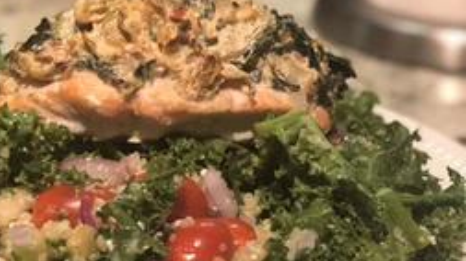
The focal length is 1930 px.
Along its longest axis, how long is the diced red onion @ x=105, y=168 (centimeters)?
2.7
